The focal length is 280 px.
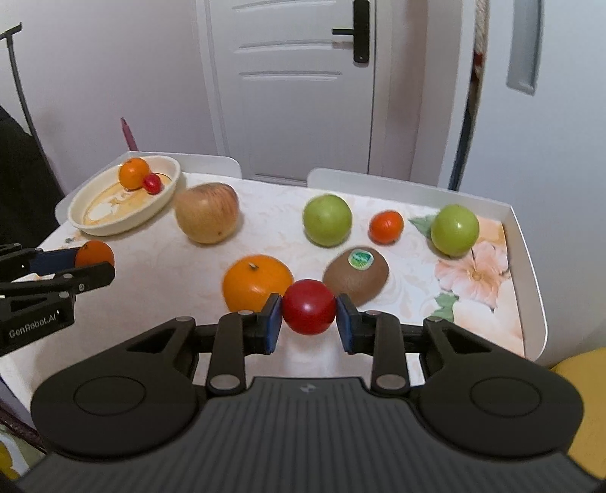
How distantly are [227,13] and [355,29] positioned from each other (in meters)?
0.599

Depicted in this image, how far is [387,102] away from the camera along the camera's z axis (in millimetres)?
1043

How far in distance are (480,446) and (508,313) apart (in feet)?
0.838

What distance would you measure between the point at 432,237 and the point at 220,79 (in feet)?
4.350

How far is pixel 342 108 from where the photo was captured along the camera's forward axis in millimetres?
1131

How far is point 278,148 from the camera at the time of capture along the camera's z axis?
1.374 meters

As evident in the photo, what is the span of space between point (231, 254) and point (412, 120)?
1.051 m

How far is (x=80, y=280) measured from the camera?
0.139 metres

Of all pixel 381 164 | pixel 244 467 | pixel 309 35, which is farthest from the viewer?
pixel 381 164

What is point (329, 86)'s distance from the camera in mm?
1081

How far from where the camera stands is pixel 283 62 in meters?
1.068

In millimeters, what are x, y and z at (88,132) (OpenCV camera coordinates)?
(-755, -361, 713)

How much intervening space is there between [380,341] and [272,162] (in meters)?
1.434

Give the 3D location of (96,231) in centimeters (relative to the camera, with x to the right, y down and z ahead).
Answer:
(-28.3, -0.6, 30.4)

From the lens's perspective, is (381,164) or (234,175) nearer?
(234,175)

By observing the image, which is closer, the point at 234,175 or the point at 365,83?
the point at 234,175

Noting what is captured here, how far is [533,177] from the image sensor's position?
0.318 m

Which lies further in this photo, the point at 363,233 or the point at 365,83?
the point at 365,83

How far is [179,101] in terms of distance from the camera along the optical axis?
1107 millimetres

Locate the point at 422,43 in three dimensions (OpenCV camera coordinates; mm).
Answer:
(443, -740, 828)

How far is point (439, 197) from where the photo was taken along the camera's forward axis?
1.067ft

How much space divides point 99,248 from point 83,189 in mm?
323

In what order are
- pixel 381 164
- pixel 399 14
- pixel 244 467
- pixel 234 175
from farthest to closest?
pixel 381 164
pixel 399 14
pixel 234 175
pixel 244 467
